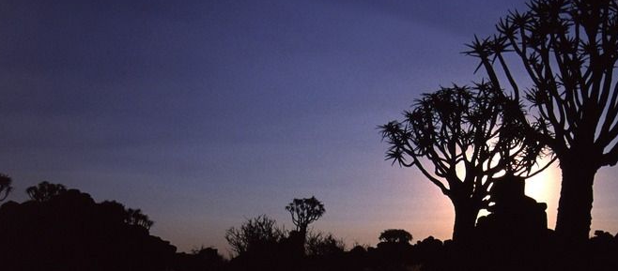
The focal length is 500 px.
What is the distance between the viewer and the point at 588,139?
12.2 meters

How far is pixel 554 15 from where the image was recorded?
522 inches

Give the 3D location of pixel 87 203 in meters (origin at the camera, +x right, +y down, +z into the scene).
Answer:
(-6.34, 1.99, 14.73)

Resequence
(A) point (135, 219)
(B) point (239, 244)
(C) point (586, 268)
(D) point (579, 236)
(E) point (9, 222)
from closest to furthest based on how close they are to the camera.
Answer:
(C) point (586, 268), (D) point (579, 236), (E) point (9, 222), (B) point (239, 244), (A) point (135, 219)

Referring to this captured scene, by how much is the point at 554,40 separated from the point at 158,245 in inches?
508

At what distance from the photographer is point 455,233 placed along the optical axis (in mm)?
19064

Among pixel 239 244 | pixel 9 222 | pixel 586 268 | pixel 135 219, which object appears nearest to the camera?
pixel 586 268

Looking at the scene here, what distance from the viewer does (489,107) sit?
64.2ft

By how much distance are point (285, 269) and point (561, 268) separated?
6.62 m

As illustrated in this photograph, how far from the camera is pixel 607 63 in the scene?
40.4ft

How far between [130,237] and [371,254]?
727 cm

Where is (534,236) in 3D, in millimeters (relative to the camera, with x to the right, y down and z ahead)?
(5011, 2248, 10762)

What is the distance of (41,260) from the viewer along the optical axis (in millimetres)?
12795

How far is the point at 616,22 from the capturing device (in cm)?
1258

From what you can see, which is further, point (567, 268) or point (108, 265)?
point (108, 265)

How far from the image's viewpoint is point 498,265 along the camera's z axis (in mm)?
9871

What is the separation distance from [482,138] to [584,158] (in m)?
7.38

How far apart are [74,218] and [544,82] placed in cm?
1331

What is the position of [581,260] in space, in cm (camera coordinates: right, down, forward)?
(554, 253, 979)

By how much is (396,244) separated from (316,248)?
10.2 feet

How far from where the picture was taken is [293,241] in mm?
16489

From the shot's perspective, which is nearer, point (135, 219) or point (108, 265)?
point (108, 265)
